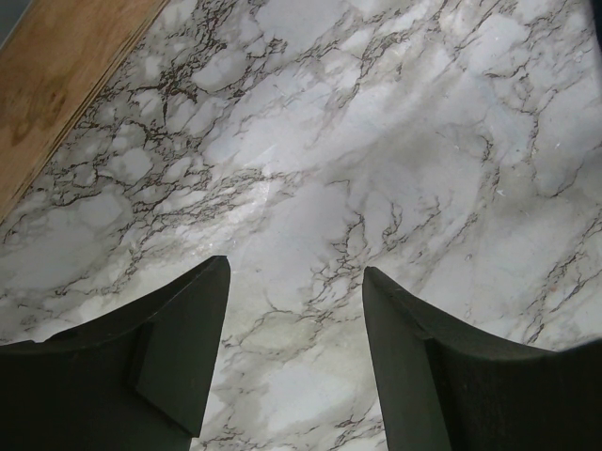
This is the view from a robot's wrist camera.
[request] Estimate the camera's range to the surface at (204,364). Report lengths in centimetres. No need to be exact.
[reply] Approximately 12 cm.
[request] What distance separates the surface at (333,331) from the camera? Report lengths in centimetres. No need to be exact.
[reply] Roughly 28 cm.
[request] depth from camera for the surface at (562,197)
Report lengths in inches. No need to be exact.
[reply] Roughly 10 in.
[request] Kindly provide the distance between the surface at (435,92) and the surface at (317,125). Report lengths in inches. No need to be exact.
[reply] approx 3 in
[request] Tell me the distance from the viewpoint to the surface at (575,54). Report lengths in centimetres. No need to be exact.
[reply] I'd say 25 cm.
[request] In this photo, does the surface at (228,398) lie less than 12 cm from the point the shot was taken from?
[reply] nope
